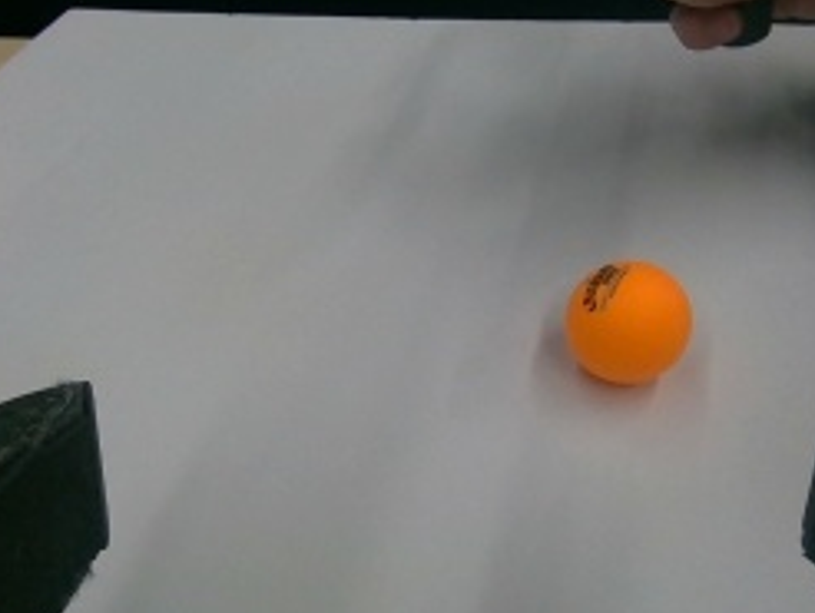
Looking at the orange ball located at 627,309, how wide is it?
Measured across, the orange ball located at 627,309 comes to 3.9 cm.

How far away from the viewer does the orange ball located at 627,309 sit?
The orange ball located at 627,309 appears at a camera distance of 22.2 cm.

